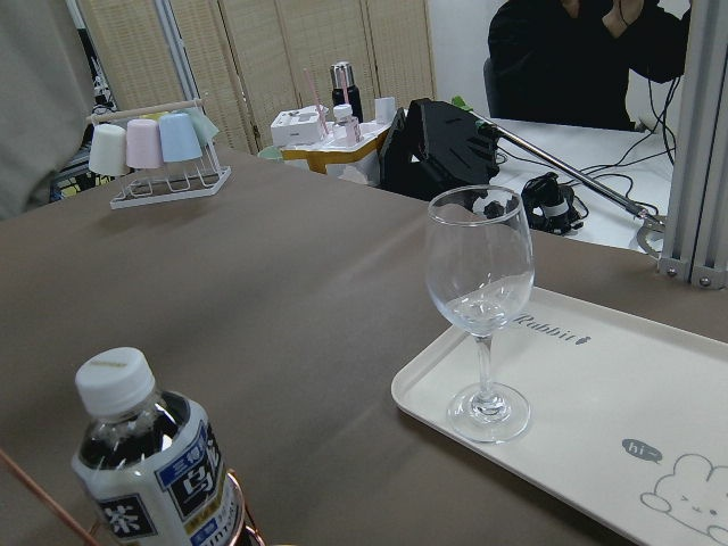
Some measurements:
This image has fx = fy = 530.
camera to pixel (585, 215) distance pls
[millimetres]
934 millimetres from the camera.
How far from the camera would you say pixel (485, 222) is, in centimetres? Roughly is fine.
Its depth is about 33 centimetres.
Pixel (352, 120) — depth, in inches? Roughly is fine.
46 inches or so.
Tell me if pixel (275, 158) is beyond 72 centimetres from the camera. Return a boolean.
True
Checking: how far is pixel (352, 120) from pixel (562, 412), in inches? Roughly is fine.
34 inches
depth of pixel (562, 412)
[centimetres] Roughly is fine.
The depth is 44 centimetres.
